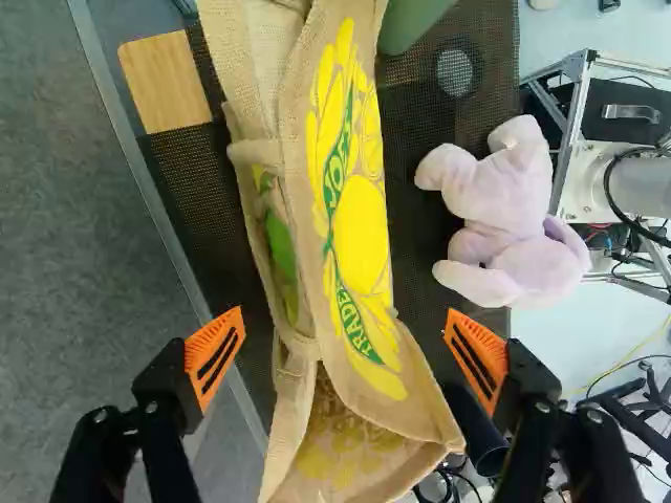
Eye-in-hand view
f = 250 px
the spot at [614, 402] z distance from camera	172cm.
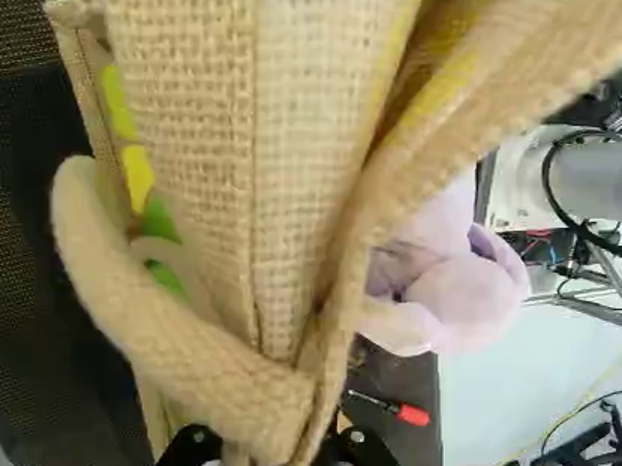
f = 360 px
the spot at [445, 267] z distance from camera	39cm.
